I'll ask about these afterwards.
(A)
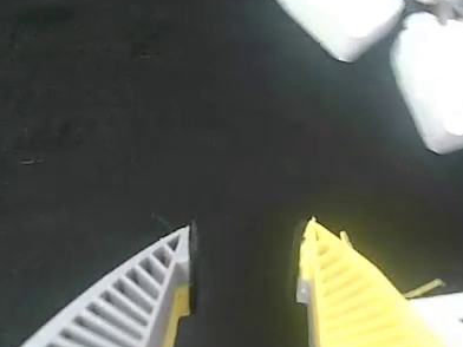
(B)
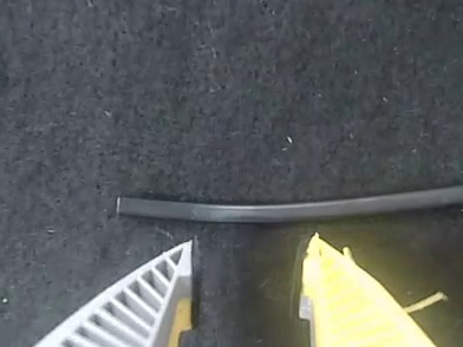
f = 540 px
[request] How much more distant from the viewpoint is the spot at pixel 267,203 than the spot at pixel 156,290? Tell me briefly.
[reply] It's 2.9 centimetres deeper.
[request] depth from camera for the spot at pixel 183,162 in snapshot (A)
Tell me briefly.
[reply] It's about 20.2 centimetres away.
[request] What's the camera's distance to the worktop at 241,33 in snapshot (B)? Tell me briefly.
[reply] It's about 14.5 centimetres away.
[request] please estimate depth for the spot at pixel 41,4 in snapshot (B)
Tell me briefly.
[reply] It's 15.8 centimetres away.
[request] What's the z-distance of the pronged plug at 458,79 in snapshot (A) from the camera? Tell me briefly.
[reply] About 20.4 centimetres.
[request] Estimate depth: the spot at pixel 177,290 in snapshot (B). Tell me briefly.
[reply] It's 10.8 centimetres away.
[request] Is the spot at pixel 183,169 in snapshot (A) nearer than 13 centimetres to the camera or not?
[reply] no
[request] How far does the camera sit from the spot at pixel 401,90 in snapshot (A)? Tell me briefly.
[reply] It's roughly 22.2 centimetres from the lens.
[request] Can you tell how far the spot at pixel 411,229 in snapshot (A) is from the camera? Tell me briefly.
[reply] About 20.1 centimetres.
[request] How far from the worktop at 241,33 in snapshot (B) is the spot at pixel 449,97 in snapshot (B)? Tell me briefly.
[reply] Around 5.6 centimetres.
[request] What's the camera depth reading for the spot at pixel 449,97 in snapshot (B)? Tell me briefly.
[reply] That's 13.2 centimetres.
